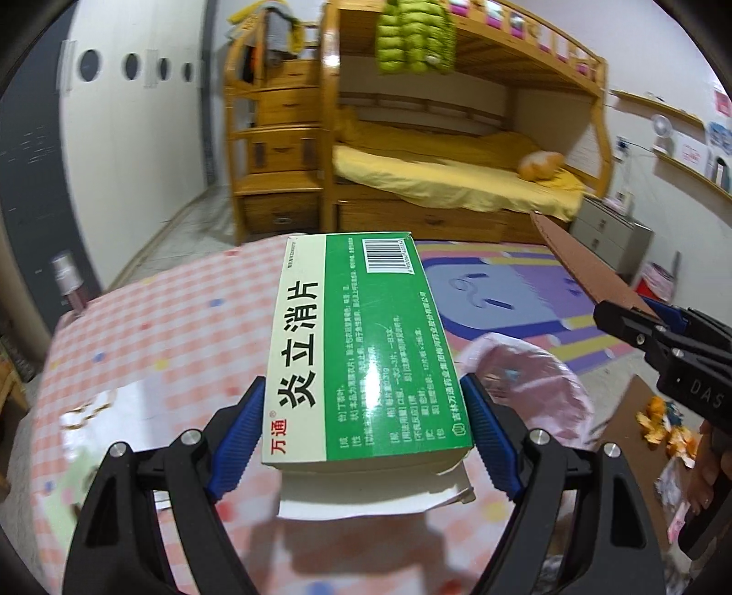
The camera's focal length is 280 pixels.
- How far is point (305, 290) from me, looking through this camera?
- Maybe 0.13 metres.
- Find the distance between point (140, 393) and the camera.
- The camera is 0.18 metres from point (140, 393).
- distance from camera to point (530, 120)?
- About 1.92 metres from the camera.
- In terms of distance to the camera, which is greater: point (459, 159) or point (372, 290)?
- Point (459, 159) is further away.
